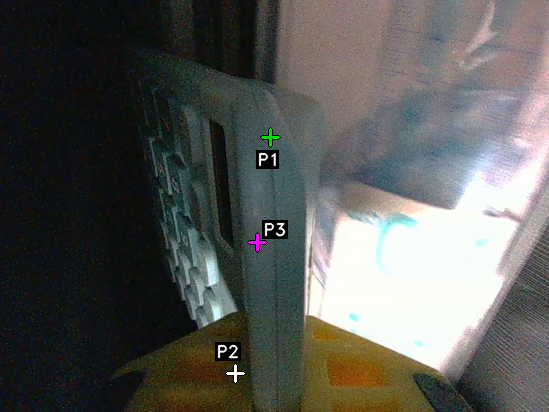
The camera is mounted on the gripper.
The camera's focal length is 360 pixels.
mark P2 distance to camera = 2.5 inches
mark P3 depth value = 2.1 inches
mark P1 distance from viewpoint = 2.1 inches
